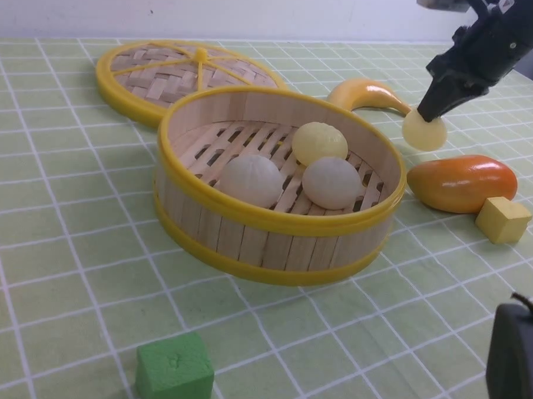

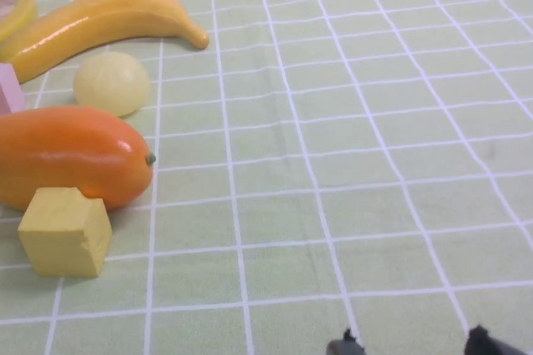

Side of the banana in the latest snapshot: left.
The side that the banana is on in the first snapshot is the right.
